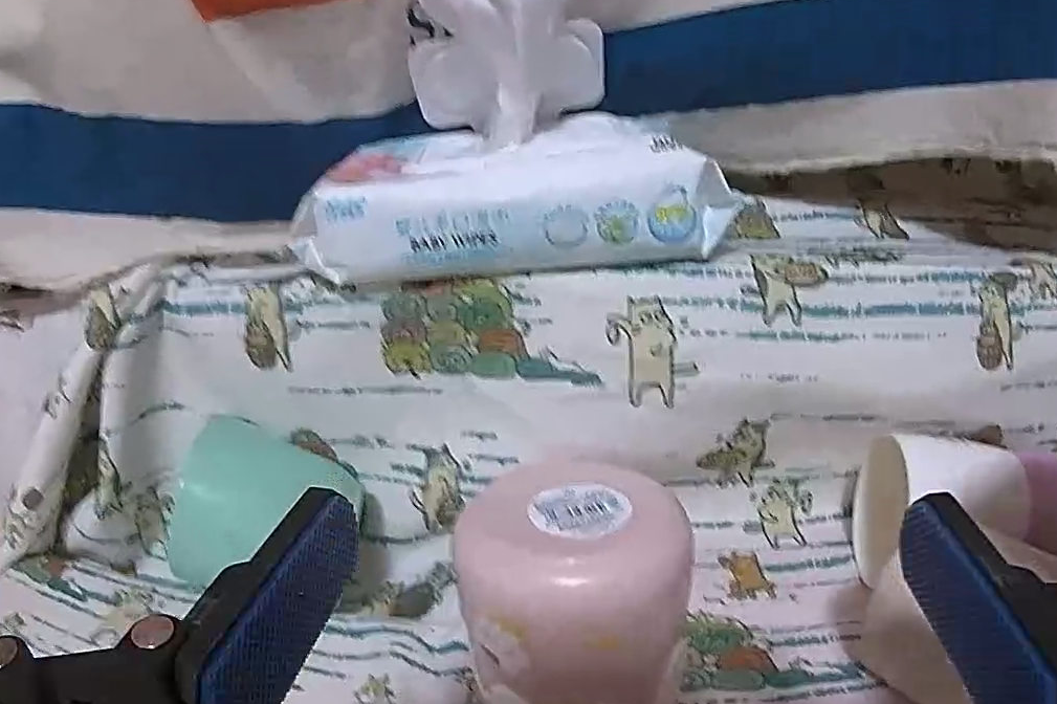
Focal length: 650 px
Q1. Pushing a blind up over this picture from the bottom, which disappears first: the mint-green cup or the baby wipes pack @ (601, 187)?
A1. the mint-green cup

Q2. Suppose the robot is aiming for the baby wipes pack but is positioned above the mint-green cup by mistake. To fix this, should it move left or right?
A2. right

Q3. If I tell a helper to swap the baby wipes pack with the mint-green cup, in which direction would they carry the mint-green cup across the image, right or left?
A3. right

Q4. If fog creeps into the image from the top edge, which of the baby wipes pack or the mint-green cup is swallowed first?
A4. the baby wipes pack

